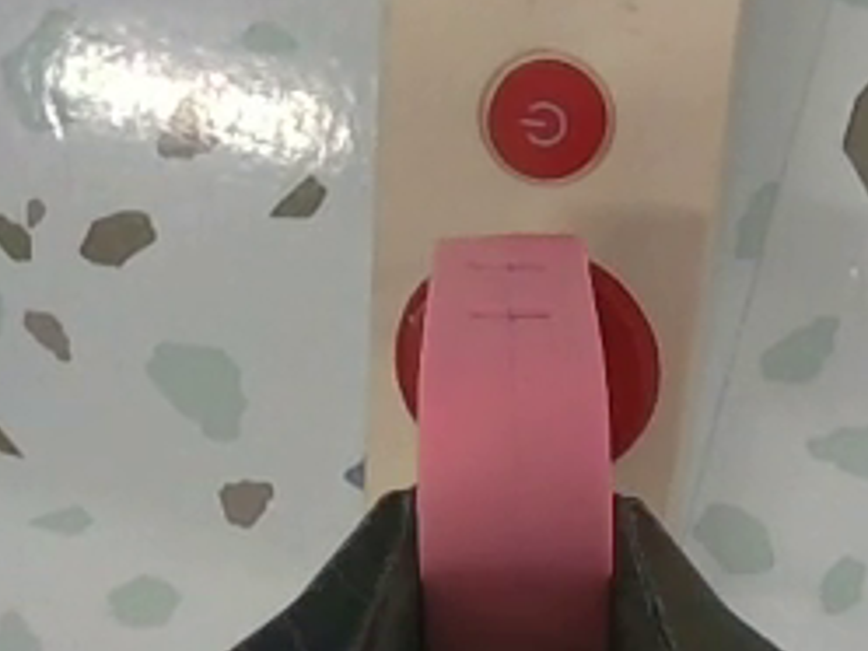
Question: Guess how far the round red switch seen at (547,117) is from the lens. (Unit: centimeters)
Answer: It's roughly 17.6 cm from the lens.

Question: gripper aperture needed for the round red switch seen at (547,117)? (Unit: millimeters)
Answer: I'd put it at 16 mm.

